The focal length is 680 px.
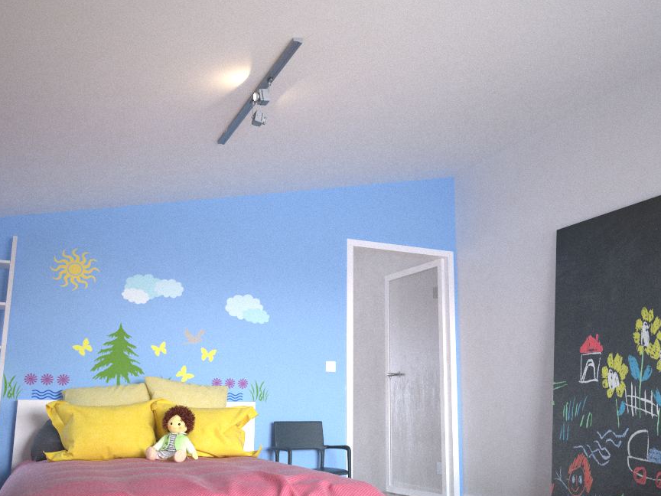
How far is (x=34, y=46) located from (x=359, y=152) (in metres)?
2.56

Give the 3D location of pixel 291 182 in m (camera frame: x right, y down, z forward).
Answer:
(-0.30, -0.49, 5.15)

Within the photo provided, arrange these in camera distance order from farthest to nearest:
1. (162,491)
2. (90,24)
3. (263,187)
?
(263,187) > (162,491) > (90,24)

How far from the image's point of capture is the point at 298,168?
4.81 metres

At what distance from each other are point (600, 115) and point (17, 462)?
4.37 m

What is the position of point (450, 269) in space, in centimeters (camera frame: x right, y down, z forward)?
(105, 18, 589)

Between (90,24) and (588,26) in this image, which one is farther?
(588,26)

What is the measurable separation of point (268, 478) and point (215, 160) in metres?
2.09

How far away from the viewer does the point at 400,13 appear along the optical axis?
2803mm

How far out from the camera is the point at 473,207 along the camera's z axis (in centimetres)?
580

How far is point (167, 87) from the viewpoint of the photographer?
10.0 ft

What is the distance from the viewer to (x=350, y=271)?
216 inches

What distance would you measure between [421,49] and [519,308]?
101 inches

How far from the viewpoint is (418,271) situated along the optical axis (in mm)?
6245

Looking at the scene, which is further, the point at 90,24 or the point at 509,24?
the point at 509,24

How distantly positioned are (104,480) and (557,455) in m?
2.88

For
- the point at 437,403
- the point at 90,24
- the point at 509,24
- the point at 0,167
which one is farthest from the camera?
the point at 437,403

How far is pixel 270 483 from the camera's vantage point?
2864mm

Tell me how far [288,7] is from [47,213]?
2788mm

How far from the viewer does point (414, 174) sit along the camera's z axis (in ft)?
18.8

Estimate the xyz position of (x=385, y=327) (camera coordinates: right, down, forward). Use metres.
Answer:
(0.55, 0.79, 6.62)

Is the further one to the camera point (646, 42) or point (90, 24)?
point (646, 42)

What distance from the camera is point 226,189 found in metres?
4.98
